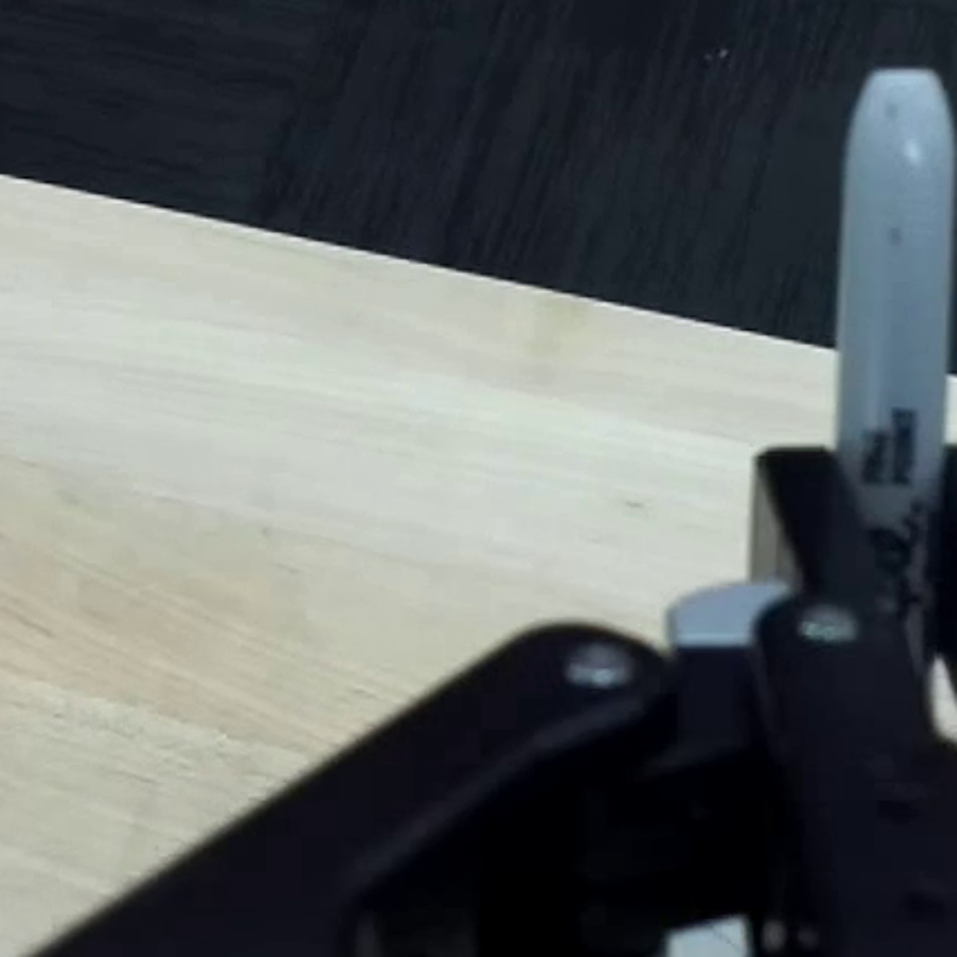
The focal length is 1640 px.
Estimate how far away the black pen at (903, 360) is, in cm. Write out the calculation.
Physical span: about 1.0 cm
Opposite edges: (840, 359), (947, 362)
Span in pixels = sqrt((947 - 840)^2 + (362 - 359)^2) = 107 px
Depth = focal length * physical span / span in pixels = 1640 * 1.0 / 107 = 15.3 cm
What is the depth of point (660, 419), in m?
0.35
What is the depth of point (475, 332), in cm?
36.1
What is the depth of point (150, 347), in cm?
37.0
